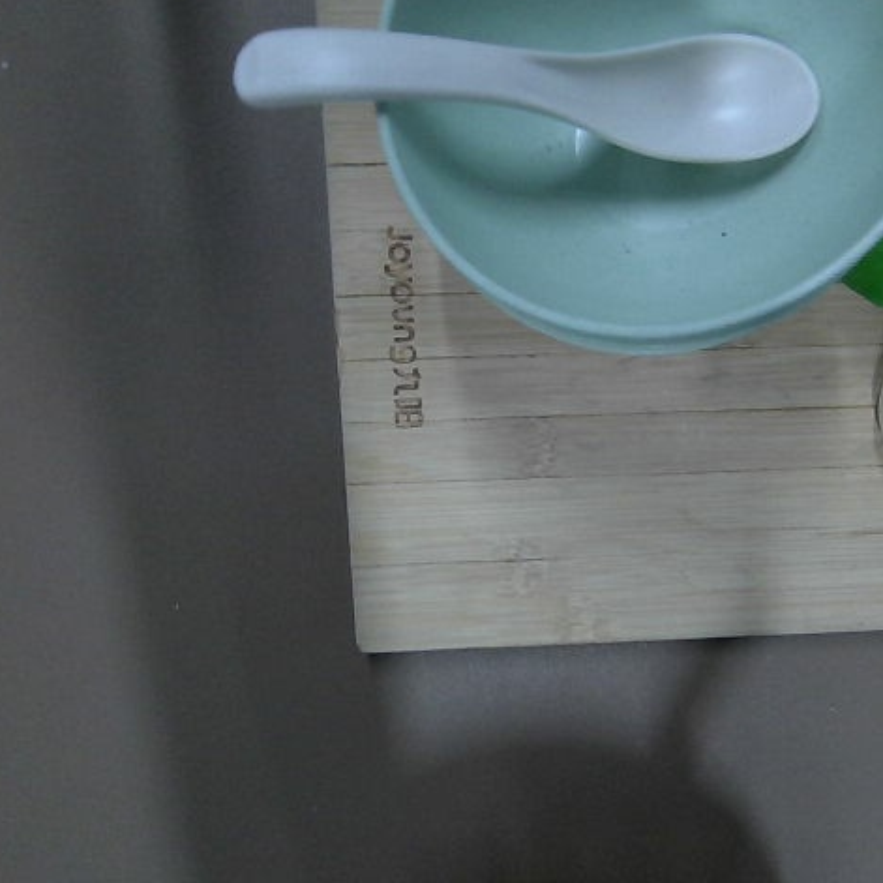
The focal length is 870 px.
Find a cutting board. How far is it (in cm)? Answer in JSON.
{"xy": [550, 490], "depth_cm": 31.6}
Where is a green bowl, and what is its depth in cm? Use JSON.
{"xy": [617, 250], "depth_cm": 24.7}
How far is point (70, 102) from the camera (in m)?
0.306
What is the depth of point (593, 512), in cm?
31.7
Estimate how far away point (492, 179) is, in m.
0.240
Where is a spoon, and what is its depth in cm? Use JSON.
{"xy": [726, 96], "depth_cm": 23.8}
